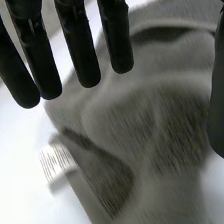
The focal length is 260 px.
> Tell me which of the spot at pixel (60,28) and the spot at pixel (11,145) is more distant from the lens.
the spot at pixel (60,28)
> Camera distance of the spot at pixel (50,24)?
around 30.9 inches
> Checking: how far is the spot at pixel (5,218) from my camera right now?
around 11.8 inches
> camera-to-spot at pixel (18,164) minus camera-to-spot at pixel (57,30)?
around -16.6 inches
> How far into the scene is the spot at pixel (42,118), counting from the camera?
around 17.8 inches
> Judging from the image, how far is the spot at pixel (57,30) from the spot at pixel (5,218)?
around 24.8 inches
